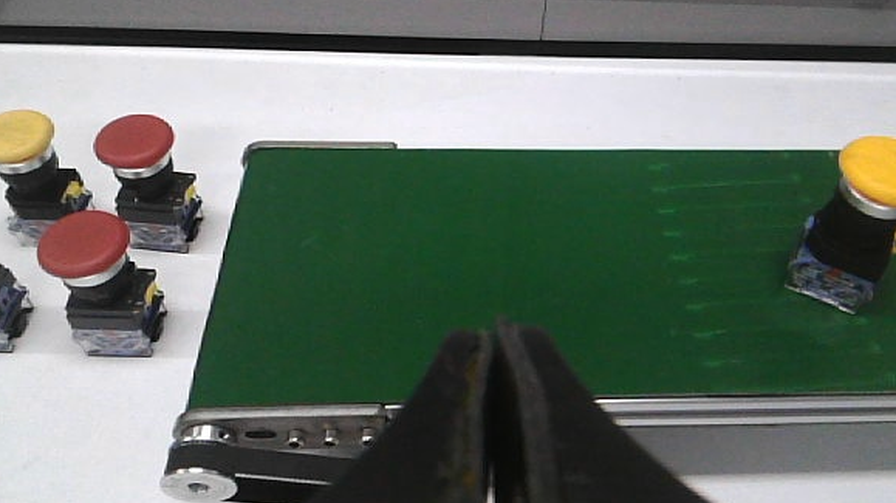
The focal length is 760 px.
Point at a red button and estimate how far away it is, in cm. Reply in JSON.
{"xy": [135, 141], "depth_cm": 38.8}
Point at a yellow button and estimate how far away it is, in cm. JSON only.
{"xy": [884, 169], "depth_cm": 31.4}
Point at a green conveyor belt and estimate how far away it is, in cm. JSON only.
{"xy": [644, 254], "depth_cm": 36.1}
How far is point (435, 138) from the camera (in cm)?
51.2
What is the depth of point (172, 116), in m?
0.513
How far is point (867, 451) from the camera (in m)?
0.368
